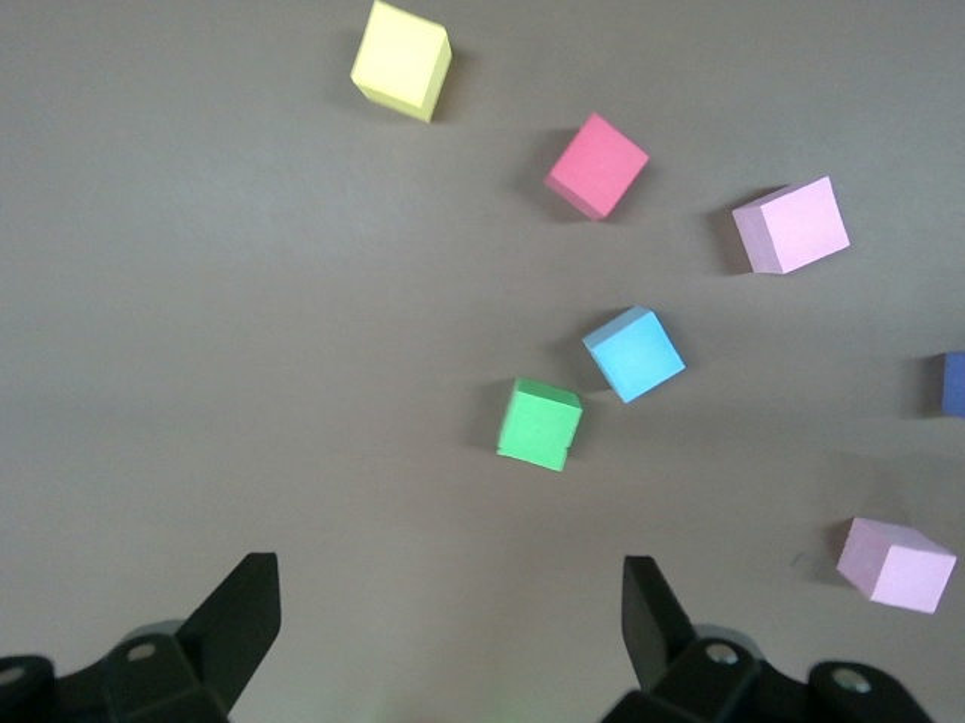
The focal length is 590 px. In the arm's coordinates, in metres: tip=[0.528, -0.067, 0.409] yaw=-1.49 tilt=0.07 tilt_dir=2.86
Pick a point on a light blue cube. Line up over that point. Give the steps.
Light blue cube: at (635, 354)
Spot straight below the gripper: (487, 366)
Error right in the picture ~ 0.131 m
Error up in the picture ~ 0.017 m
Picture right, in the arm's axes = (cos(yaw), sin(yaw)) = (cos(-1.49), sin(-1.49)) = (0.081, -0.997)
Picture up, in the arm's axes = (-sin(yaw), cos(yaw)) = (0.997, 0.081)
Move = error right * picture right + error up * picture up = 0.131 * (0.081, -0.997) + 0.017 * (0.997, 0.081) = (0.028, -0.129) m
Target = tip + move = (0.528, -0.067) + (0.028, -0.129) = (0.556, -0.196) m
Distance to move = sqrt(0.028**2 + (-0.129)**2) = 0.132 m
Lined up already (within 0.02 m)? 0.132 >= 0.02, so no
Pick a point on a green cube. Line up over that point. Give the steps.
Green cube: at (545, 413)
Spot straight below the gripper: (487, 366)
Error right in the picture ~ 0.051 m
Error up in the picture ~ -0.034 m
Picture right, in the arm's axes = (cos(yaw), sin(yaw)) = (cos(-1.49), sin(-1.49)) = (0.081, -0.997)
Picture up, in the arm's axes = (-sin(yaw), cos(yaw)) = (0.997, 0.081)
Move = error right * picture right + error up * picture up = 0.051 * (0.081, -0.997) + (-0.034) * (0.997, 0.081) = (-0.030, -0.054) m
Target = tip + move = (0.528, -0.067) + (-0.030, -0.054) = (0.498, -0.121) m
Distance to move = sqrt((-0.030)**2 + (-0.054)**2) = 0.062 m
Lined up already (within 0.02 m)? 0.062 >= 0.02, so no
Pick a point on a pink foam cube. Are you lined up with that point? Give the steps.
Pink foam cube: at (600, 161)
Spot straight below the gripper: (487, 366)
Error right in the picture ~ 0.099 m
Error up in the picture ~ 0.179 m
Picture right, in the arm's axes = (cos(yaw), sin(yaw)) = (cos(-1.49), sin(-1.49)) = (0.081, -0.997)
Picture up, in the arm's axes = (-sin(yaw), cos(yaw)) = (0.997, 0.081)
Move = error right * picture right + error up * picture up = 0.099 * (0.081, -0.997) + 0.179 * (0.997, 0.081) = (0.186, -0.084) m
Target = tip + move = (0.528, -0.067) + (0.186, -0.084) = (0.714, -0.151) m
Distance to move = sqrt(0.186**2 + (-0.084)**2) = 0.204 m
Lined up (within 0.02 m)? 0.204 >= 0.02, so no
